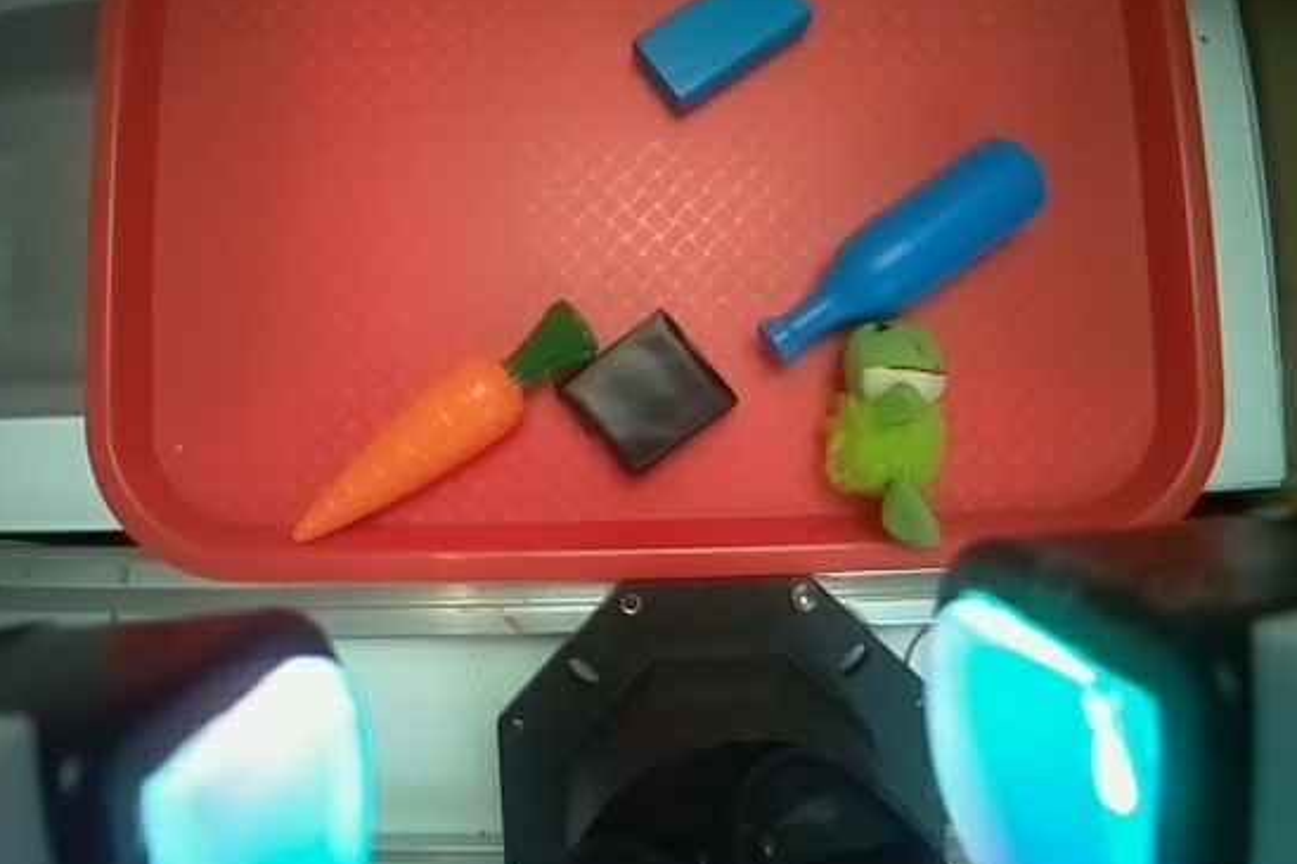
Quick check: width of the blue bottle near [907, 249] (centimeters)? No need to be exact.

Roughly 3 centimeters

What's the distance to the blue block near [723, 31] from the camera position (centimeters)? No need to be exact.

Roughly 28 centimeters

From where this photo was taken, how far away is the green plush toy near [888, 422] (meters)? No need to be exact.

Roughly 0.25 meters

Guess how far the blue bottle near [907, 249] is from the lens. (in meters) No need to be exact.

Roughly 0.26 meters

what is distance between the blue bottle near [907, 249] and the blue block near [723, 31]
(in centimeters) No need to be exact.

Roughly 10 centimeters

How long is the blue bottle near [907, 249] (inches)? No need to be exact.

Roughly 4 inches

